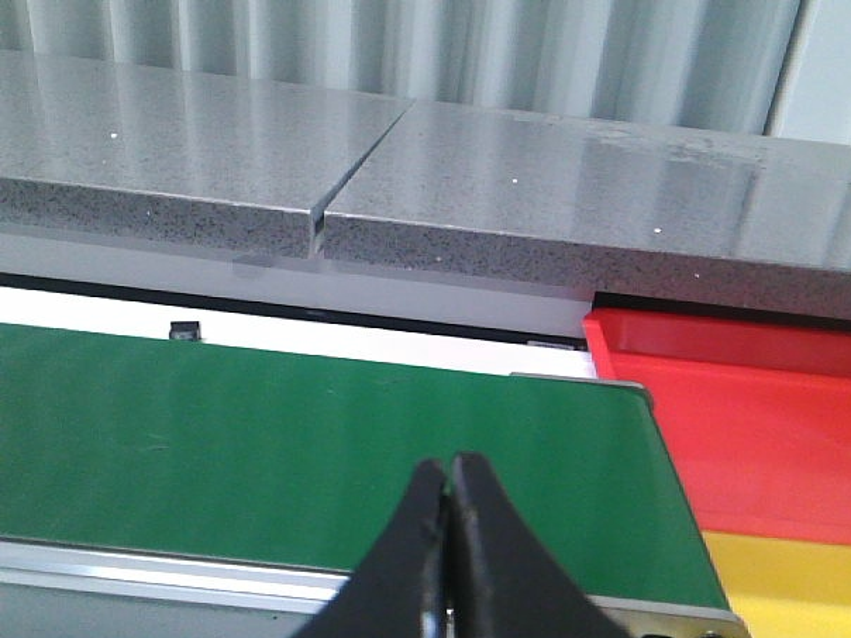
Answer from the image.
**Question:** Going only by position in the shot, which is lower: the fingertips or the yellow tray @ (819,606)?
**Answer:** The yellow tray @ (819,606)

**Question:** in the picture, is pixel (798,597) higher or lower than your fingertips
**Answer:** Lower

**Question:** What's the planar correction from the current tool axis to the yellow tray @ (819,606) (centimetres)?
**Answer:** Right by 17.6 cm; down by 17.7 cm

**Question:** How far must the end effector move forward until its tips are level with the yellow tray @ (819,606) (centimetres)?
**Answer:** About 17.2 cm

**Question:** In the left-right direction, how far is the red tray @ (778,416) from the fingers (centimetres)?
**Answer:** Right by 22.9 cm

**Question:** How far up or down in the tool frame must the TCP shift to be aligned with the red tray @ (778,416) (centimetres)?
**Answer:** Down by 16.5 cm

